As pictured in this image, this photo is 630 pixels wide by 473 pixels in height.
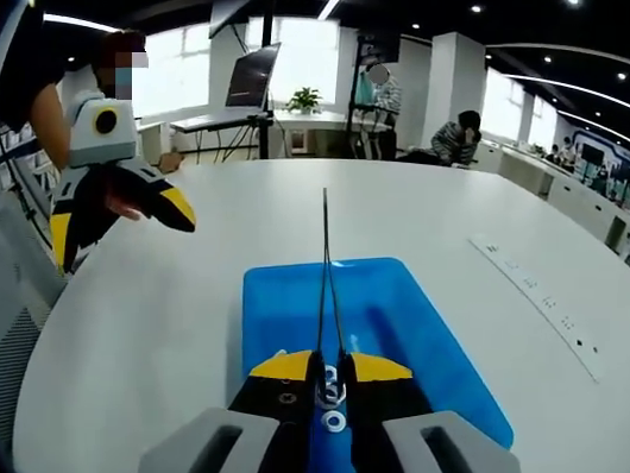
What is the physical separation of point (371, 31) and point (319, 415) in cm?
205.7

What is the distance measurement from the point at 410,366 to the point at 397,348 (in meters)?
0.019

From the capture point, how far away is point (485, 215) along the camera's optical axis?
1.377 feet

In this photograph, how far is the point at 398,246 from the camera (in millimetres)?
308

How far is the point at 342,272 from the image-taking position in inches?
7.51

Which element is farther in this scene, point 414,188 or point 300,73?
point 300,73

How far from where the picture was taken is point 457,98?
3.073 metres

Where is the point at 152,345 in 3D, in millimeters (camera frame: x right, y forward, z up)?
(-136, 162, -88)

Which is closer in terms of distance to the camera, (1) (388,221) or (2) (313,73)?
(1) (388,221)

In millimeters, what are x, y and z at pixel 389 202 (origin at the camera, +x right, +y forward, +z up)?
(132, 432, 61)

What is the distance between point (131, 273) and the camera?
0.767 ft

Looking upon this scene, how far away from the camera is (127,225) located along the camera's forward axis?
1.076ft

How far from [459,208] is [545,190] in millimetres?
3184

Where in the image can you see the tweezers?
(326, 263)

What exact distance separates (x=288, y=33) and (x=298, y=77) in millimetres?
861

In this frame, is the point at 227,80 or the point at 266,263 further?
the point at 227,80

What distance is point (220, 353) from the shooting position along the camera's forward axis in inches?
6.58

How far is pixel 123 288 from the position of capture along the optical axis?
0.697 feet
